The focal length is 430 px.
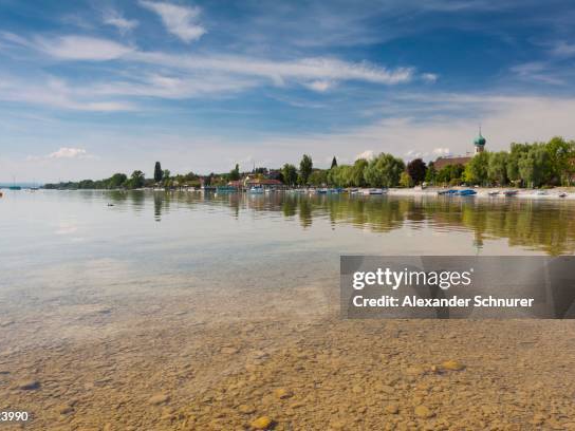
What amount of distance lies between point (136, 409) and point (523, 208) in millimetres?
67957

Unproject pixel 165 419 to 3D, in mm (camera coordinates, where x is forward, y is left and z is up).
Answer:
(6535, 1857, -3113)

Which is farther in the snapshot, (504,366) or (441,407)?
(504,366)

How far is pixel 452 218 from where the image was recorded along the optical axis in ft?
150

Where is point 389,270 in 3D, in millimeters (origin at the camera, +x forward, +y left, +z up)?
(16830, -3968, -2165)

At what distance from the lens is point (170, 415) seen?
6.65 m

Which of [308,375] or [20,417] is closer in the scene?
[20,417]

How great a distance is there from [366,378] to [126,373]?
4447mm

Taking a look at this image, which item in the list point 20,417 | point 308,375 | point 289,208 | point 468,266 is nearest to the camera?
point 20,417

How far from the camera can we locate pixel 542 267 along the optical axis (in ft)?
55.4

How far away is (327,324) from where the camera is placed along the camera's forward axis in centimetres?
1083

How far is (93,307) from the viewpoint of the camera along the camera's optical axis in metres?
12.3

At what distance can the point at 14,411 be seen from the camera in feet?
22.2

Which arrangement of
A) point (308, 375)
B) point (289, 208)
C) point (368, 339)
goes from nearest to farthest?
point (308, 375), point (368, 339), point (289, 208)

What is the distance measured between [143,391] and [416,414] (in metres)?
4.52

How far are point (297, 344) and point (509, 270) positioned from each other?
1090cm

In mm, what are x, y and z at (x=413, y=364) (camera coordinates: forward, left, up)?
(8381, -2446, -2900)

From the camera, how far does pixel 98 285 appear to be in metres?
15.1

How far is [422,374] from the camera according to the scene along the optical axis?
314 inches

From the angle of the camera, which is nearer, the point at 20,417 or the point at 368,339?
the point at 20,417

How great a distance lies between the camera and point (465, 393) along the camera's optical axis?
7318 mm

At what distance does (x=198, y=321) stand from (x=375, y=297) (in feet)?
18.6

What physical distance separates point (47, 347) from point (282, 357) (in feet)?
16.8
